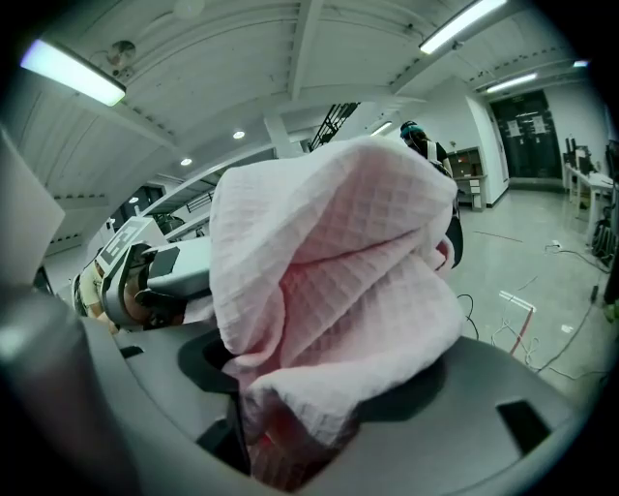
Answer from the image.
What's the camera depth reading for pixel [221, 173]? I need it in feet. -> 4.7 ft
